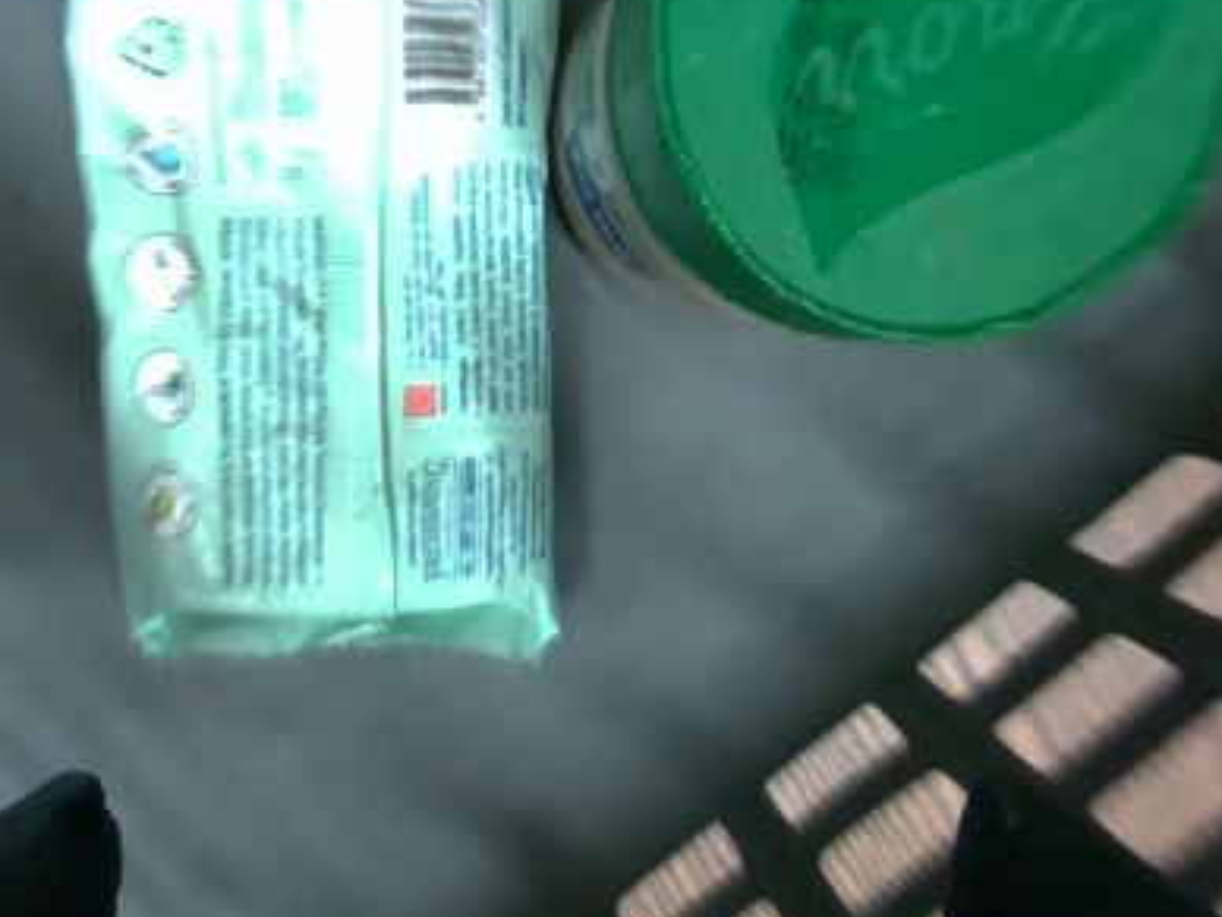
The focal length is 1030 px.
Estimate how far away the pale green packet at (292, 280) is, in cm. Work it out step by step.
Actual span ≈ 7.3 cm
Opposite edges: (92, 280), (543, 280)
Span in pixels = 543 − 92 = 451 px
Depth = focal length × actual span ÷ span in pixels = 1030 × 7.3 ÷ 451 = 16.7 cm
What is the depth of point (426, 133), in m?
0.16
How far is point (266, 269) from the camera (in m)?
0.16
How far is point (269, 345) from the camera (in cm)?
16.5
